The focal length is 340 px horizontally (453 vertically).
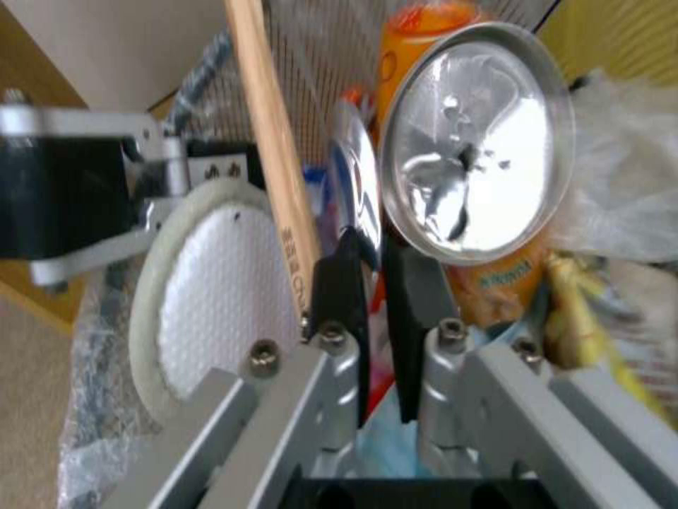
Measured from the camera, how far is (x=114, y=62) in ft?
2.55
